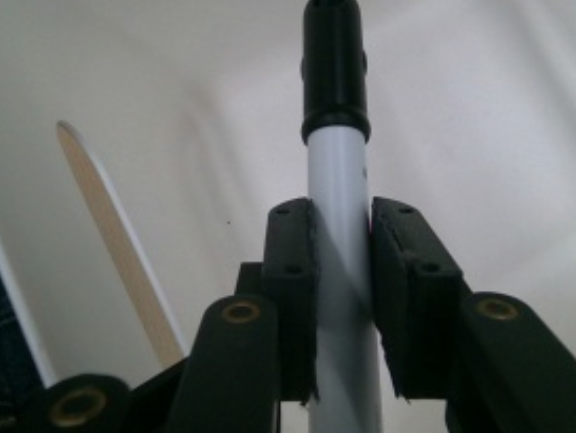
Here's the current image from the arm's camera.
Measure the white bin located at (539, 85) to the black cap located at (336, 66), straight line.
The real-world distance between the white bin located at (539, 85) and the black cap located at (336, 66) is approximately 15.5 centimeters.
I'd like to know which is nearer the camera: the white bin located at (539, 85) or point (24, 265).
From the camera's viewpoint, the closer of the white bin located at (539, 85) and point (24, 265) is point (24, 265).
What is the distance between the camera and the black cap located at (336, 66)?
The camera's distance to the black cap located at (336, 66) comes out to 12.1 centimeters.
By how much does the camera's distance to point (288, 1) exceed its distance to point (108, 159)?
The depth of point (288, 1) minus the depth of point (108, 159) comes out to 4.2 centimeters.
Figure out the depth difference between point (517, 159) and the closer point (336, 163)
The offset in depth of point (517, 159) relative to point (336, 163) is 10.9 centimeters.
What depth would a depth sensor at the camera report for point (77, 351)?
Relative to the camera, point (77, 351) sits at a depth of 8.2 centimeters.
